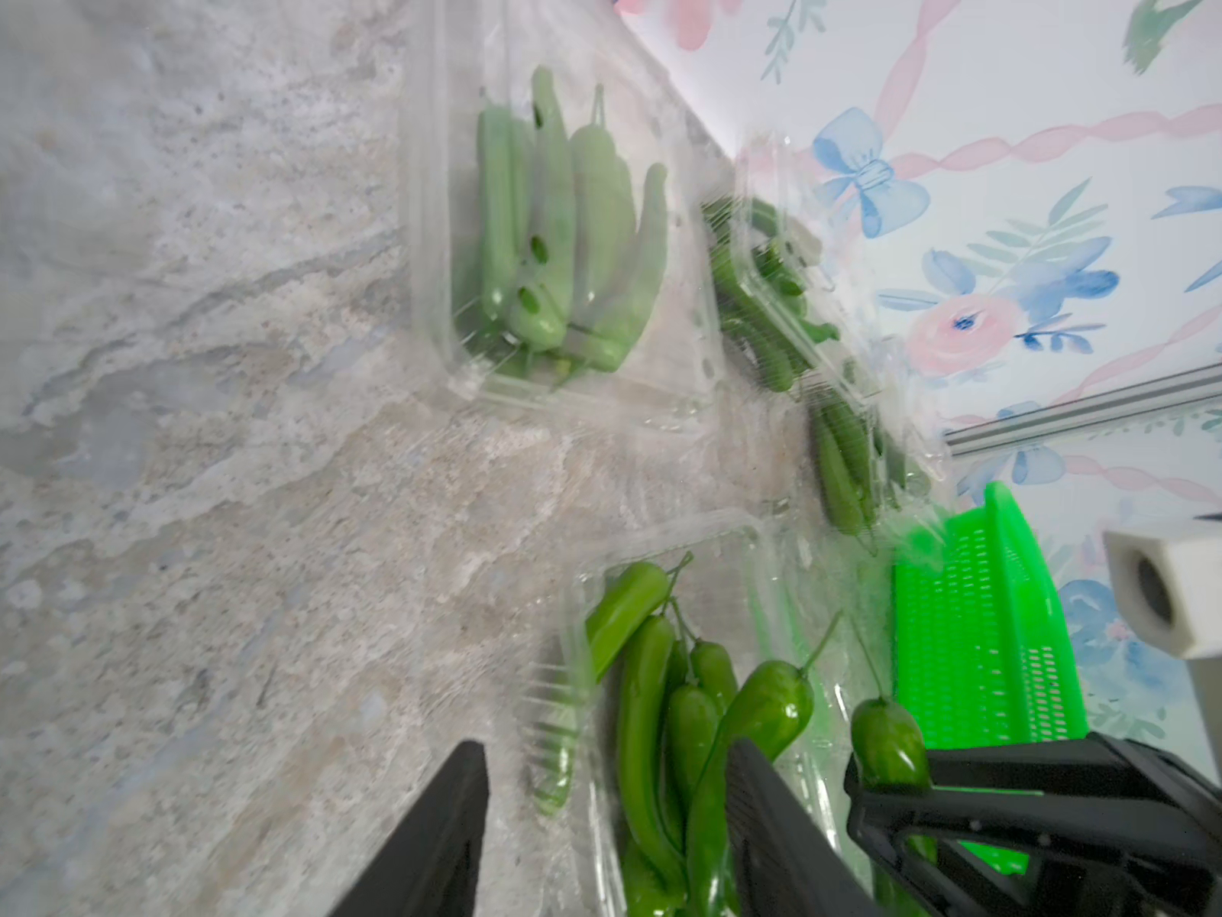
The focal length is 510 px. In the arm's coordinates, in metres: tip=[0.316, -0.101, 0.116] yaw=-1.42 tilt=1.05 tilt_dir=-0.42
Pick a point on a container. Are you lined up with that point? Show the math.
Container: pixel (545, 322)
Going straight down, the gripper lands at: (391, 720)
Error right in the image ~ -0.001 m
Error up in the image ~ 0.101 m
Image right, in the arm's axes = (cos(yaw), sin(yaw)) = (cos(-1.42), sin(-1.42)) = (0.150, -0.989)
Image up, in the arm's axes = (-sin(yaw), cos(yaw)) = (0.989, 0.150)
Move = error right * image right + error up * image up = -0.001 * (0.150, -0.989) + 0.101 * (0.989, 0.150) = (0.100, 0.016) m
Target = tip + move = (0.316, -0.101) + (0.100, 0.016) = (0.416, -0.085) m
Length of the move = sqrt(0.100**2 + 0.016**2) = 0.101 m
Lined up (within 0.02 m)? 0.101 >= 0.02, so no
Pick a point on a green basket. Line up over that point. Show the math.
Green basket: pixel (983, 647)
Going straight down, the gripper lands at: (391, 720)
Error right in the image ~ 0.425 m
Error up in the image ~ 0.026 m
Image right, in the arm's axes = (cos(yaw), sin(yaw)) = (cos(-1.42), sin(-1.42)) = (0.150, -0.989)
Image up, in the arm's axes = (-sin(yaw), cos(yaw)) = (0.989, 0.150)
Move = error right * image right + error up * image up = 0.425 * (0.150, -0.989) + 0.026 * (0.989, 0.150) = (0.089, -0.416) m
Target = tip + move = (0.316, -0.101) + (0.089, -0.416) = (0.405, -0.517) m
Length of the move = sqrt(0.089**2 + (-0.416)**2) = 0.425 m
Lined up before the move (within 0.02 m)? 0.425 >= 0.02, so no
